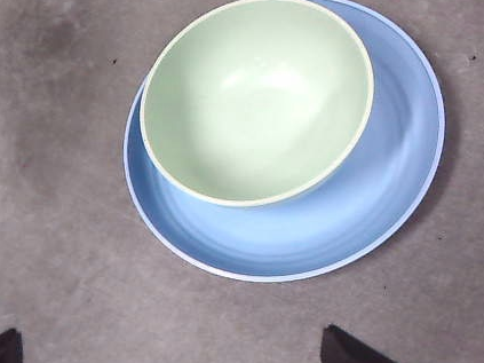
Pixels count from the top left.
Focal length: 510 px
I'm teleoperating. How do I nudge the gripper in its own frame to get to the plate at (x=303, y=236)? right 8.2 cm; down 5.3 cm; forward 19.2 cm
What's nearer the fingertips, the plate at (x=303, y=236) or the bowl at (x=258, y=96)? the plate
